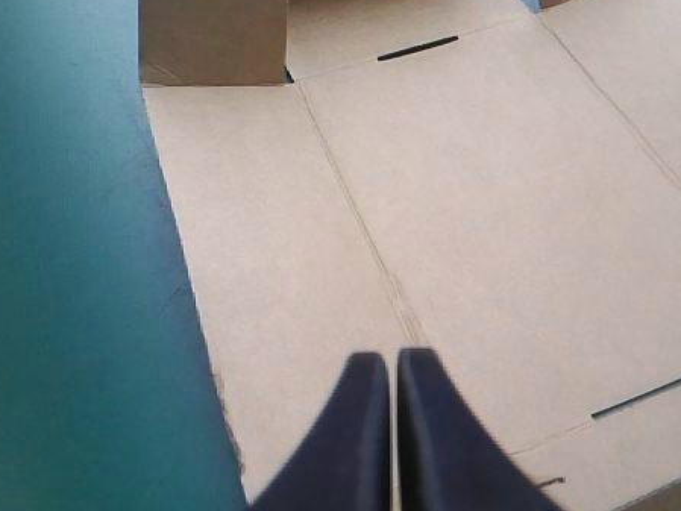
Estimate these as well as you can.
Tell me which of the surface at 659,272 and the surface at 611,81 sits nearer to the lens. Answer: The surface at 659,272
Tell me which of the surface at 175,469 and the sheet seen at 542,217 sits nearer to the lens. Answer: The surface at 175,469
Tell me which of the surface at 507,294 and the surface at 527,102 sits nearer to the lens. Answer: The surface at 507,294
Camera-to-surface at 616,420 range? Answer: 33.8cm
Is the gap between the camera and the surface at 249,332 smaller than 20cm? Yes or no? Answer: No
